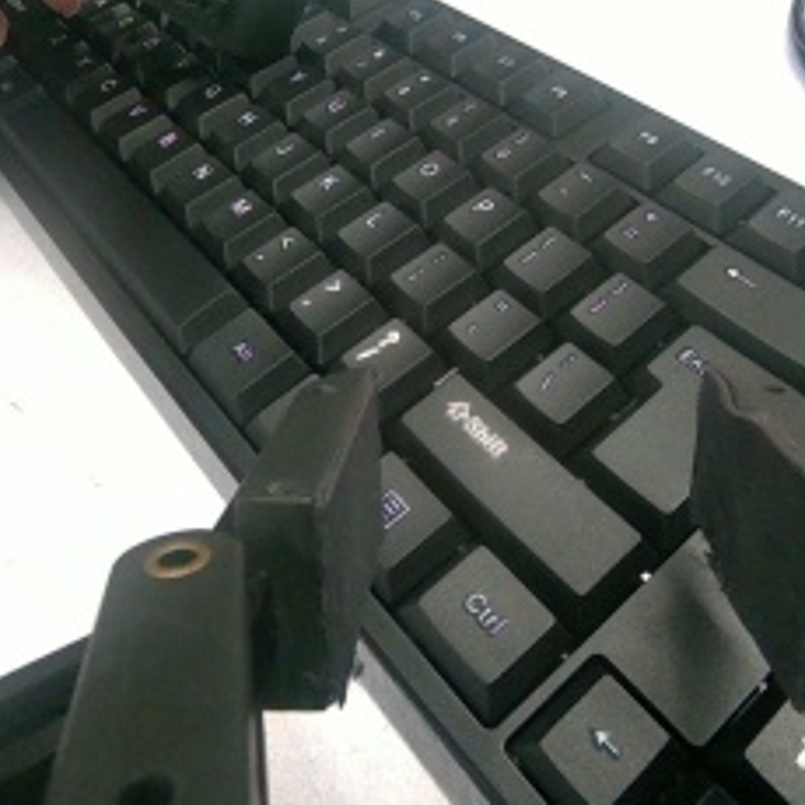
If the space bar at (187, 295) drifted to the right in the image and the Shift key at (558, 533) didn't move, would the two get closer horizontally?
yes

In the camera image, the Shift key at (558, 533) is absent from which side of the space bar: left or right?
left

